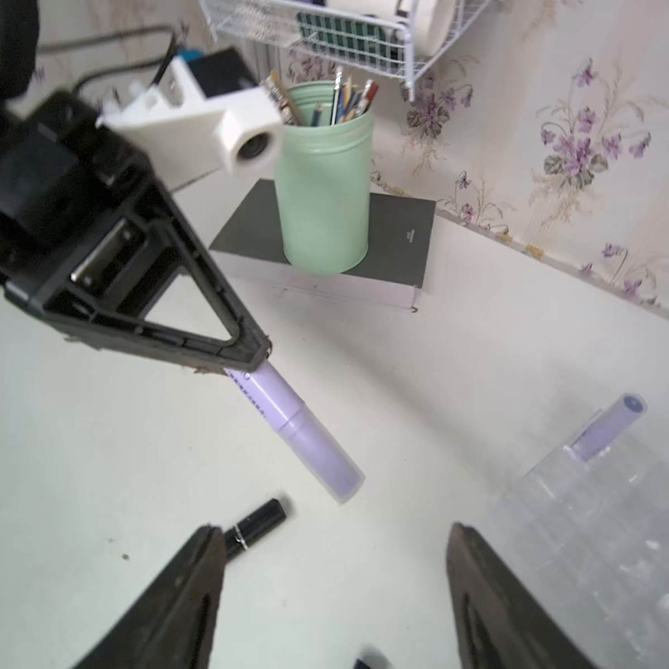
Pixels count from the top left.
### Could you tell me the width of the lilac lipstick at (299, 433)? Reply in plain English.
Probably around 1.6 centimetres.

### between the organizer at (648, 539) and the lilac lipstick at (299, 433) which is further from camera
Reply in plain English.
Probably the organizer.

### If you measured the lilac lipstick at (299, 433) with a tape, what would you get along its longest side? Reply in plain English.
It measures roughly 6.4 centimetres.

